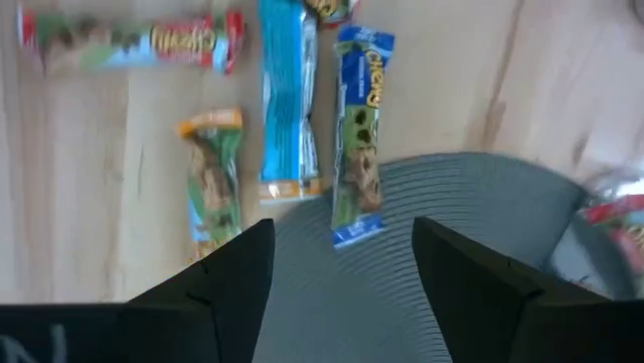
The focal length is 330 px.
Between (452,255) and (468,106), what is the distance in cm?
16.7

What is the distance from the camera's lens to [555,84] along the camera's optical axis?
218mm

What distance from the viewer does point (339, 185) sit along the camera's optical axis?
0.21 meters

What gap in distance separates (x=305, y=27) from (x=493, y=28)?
0.12 m

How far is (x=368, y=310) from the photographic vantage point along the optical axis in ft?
0.82

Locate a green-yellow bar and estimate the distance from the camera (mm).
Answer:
(211, 172), 202 mm

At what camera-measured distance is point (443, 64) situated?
21.2 cm

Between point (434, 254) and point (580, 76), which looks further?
point (580, 76)

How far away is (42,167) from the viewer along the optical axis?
0.21 m

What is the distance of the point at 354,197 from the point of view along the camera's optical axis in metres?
0.20

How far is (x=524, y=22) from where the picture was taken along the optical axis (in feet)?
0.68

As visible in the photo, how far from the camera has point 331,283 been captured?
24.2 centimetres

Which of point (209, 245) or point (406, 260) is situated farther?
point (406, 260)

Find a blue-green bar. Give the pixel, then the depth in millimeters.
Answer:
[358, 131], 191 millimeters

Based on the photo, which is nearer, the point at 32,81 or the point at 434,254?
the point at 434,254

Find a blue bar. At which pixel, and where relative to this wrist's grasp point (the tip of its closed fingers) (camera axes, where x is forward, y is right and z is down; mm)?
(285,101), offset (85, -31, -65)

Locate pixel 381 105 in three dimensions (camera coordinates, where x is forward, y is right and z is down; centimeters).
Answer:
(21.6, 4.1, -4.9)

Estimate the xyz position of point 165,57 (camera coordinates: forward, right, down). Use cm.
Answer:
(18.2, -8.6, -6.8)

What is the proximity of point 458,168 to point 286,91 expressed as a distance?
12.9 cm

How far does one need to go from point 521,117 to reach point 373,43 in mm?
117
